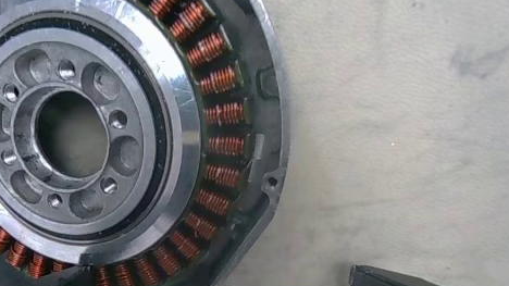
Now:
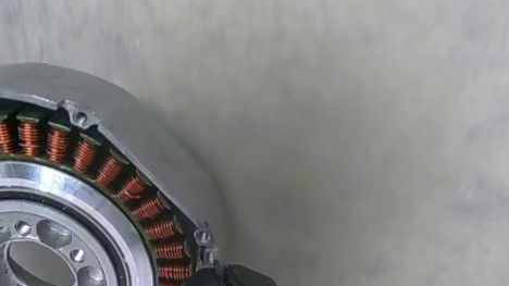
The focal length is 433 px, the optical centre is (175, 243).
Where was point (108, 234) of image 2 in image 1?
moved
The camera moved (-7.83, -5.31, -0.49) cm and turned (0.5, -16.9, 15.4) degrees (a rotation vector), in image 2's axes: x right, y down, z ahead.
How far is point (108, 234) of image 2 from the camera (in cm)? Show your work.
In image 1: it moved, so can't triangulate
Depth by eye ≈ 9.8 cm
